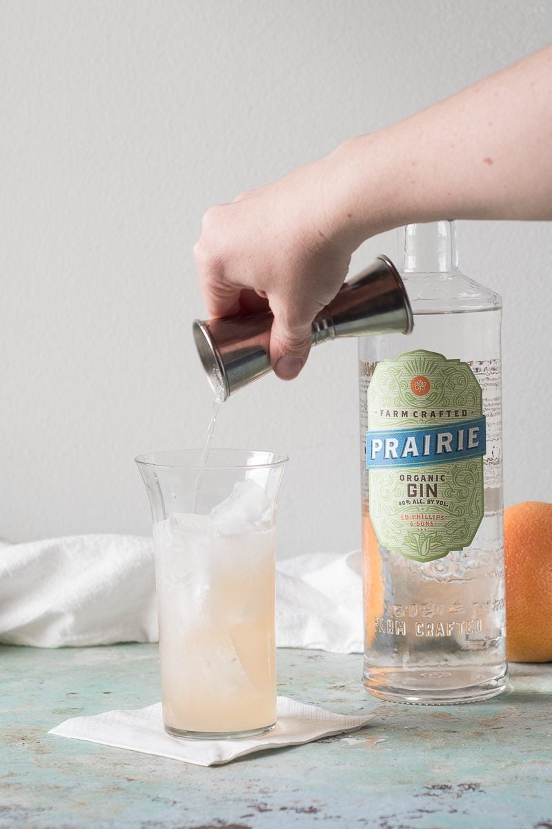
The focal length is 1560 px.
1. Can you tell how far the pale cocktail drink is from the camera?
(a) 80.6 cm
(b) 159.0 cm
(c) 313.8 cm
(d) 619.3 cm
a
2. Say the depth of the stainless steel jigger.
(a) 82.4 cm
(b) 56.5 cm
a
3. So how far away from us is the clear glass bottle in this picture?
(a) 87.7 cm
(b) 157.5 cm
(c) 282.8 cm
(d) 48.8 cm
a
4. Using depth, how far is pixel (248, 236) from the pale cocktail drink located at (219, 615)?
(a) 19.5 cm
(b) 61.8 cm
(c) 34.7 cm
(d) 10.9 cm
a
